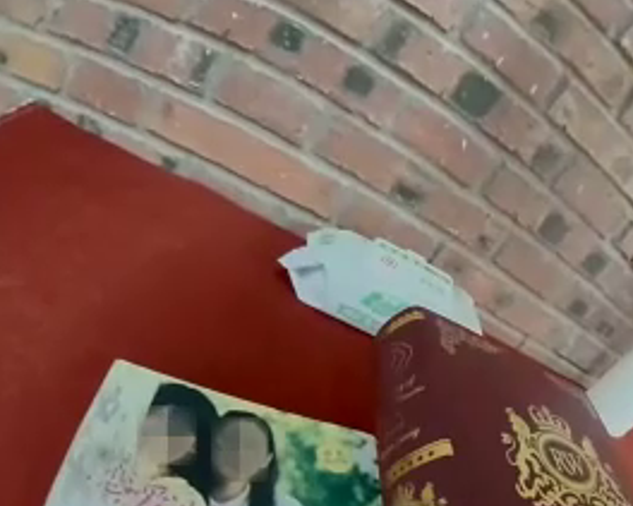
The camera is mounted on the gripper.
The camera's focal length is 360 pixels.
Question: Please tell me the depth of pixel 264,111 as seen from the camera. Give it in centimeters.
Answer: 41.4

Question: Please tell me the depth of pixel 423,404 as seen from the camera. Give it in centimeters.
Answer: 11.6

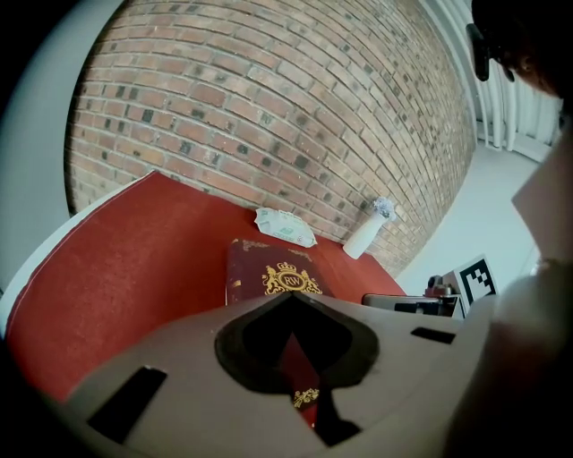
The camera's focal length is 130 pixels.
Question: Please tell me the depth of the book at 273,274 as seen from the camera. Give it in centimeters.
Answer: 18.1

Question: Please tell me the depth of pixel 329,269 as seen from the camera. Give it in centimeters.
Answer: 39.9

